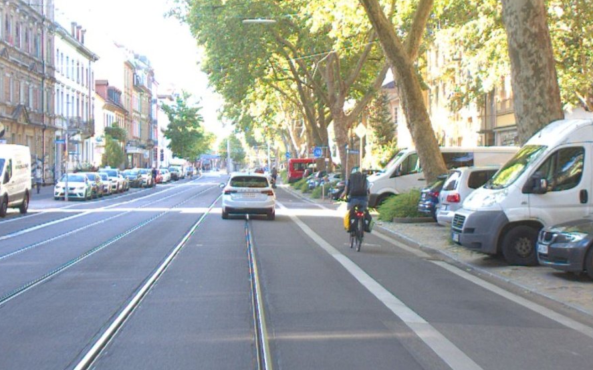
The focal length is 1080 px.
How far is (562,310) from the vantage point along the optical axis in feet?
42.3

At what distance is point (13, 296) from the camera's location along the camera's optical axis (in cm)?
1349

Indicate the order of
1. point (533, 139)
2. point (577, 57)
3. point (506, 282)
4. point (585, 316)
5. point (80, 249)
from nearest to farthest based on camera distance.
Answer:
point (585, 316) < point (506, 282) < point (533, 139) < point (80, 249) < point (577, 57)

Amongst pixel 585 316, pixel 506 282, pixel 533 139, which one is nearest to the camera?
pixel 585 316

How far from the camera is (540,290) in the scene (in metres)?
15.1

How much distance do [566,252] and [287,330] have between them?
6.91 m

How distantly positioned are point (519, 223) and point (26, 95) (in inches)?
2374

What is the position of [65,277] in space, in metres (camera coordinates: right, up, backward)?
(-3.35, -1.29, -15.63)

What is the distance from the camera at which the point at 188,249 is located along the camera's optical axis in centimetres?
2101

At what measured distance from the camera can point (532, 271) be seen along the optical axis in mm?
17184

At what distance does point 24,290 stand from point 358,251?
891 centimetres

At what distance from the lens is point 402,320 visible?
11216 millimetres

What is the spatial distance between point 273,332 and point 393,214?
2308cm

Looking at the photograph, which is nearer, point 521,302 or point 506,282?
point 521,302

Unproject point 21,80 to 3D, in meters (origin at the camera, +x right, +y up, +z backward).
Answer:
(-18.61, 6.72, -72.41)

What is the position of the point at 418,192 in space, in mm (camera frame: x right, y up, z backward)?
(3805, -233, -33718)

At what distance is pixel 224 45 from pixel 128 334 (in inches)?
2127

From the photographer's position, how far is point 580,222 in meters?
16.3

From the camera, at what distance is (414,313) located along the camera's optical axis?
11.9m

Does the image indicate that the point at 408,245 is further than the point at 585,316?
Yes

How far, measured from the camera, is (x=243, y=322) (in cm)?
1084

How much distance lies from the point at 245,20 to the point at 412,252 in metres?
38.6

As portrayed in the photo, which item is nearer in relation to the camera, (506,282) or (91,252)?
(506,282)
